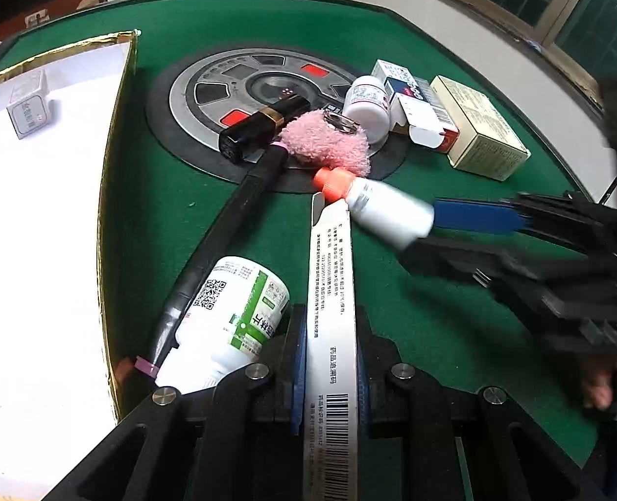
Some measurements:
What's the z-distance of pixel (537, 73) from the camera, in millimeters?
Roughly 744 mm
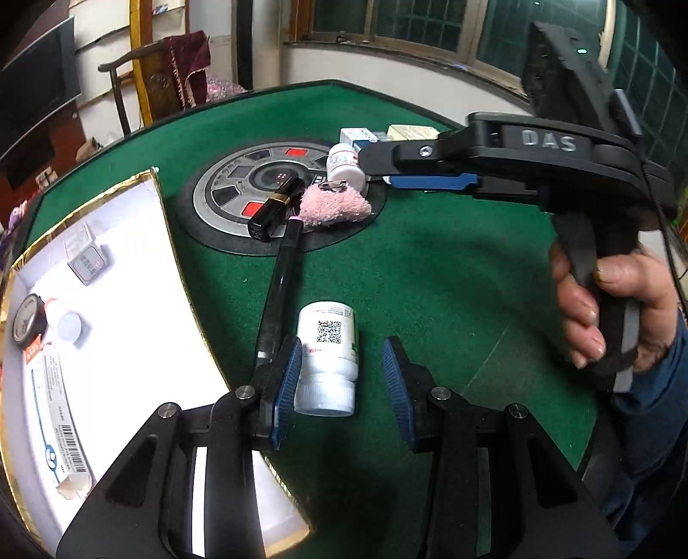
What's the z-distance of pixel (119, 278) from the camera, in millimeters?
Roughly 172 mm
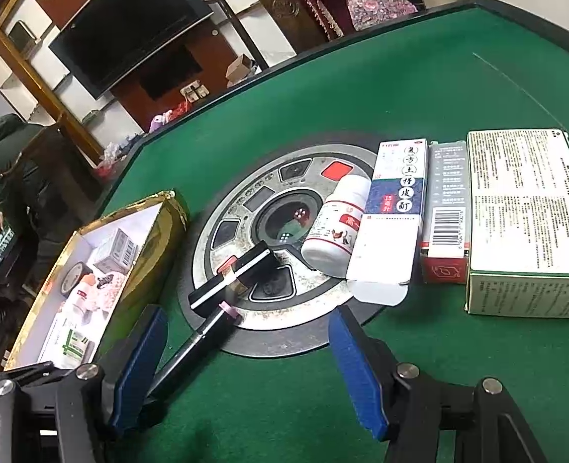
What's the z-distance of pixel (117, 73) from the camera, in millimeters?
Roughly 1907 mm
